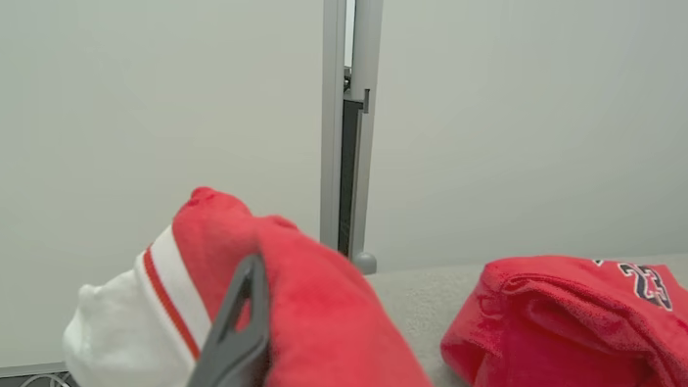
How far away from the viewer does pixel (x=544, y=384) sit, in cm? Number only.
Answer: 27
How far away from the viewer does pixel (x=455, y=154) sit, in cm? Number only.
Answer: 77
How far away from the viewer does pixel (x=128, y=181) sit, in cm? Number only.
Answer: 66
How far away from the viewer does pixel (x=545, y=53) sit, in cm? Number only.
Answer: 75
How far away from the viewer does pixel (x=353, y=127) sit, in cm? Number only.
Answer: 73
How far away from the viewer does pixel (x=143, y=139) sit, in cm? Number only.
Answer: 65
